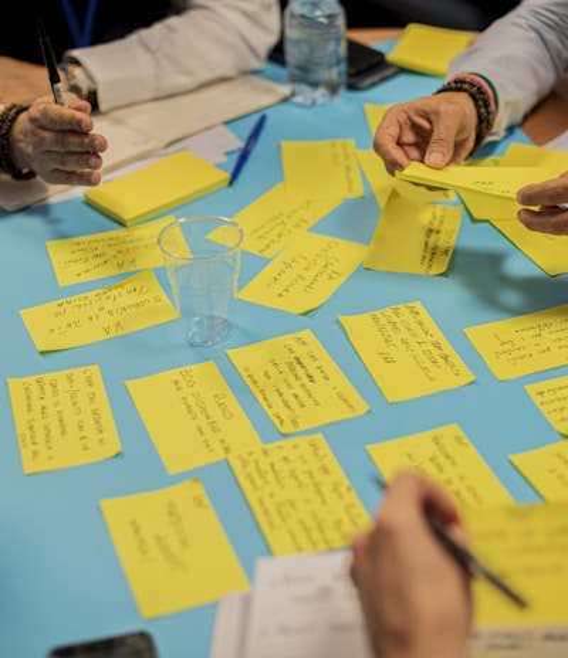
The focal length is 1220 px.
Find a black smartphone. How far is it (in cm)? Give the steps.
Position in the image: (357, 64)
Edges: (271, 51), (398, 70)
Apparent size = √((398 − 271)² + (70 − 51)²) = 128 px
True size ≈ 13.9 cm
Distance from the camera = focal length × true size ÷ apparent size = 1220 × 13.9 ÷ 128 = 132.5 cm
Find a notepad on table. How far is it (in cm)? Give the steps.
Position in the image: (156, 187)
Edges: (90, 204), (225, 172)
Apparent size = √((225 − 90)² + (204 − 172)²) = 139 px
True size ≈ 12.8 cm
Distance from the camera = focal length × true size ÷ apparent size = 1220 × 12.8 ÷ 139 = 112.3 cm
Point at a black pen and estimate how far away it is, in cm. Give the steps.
Position in the image: (466, 556)
Edges: (374, 475), (524, 607)
Apparent size = √((524 − 374)² + (607 − 475)²) = 200 px
True size ≈ 11.4 cm
Distance from the camera = focal length × true size ÷ apparent size = 1220 × 11.4 ÷ 200 = 69.5 cm
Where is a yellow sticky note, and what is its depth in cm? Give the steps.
Position in the image: (477, 177)
Edges: (396, 175), (553, 177)
Apparent size = √((553 − 396)² + (177 − 175)²) = 157 px
True size ≈ 13.0 cm
Distance from the camera = focal length × true size ÷ apparent size = 1220 × 13.0 ÷ 157 = 101.0 cm
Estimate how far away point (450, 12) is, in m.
1.69
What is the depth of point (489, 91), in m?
1.16
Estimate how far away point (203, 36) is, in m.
1.29
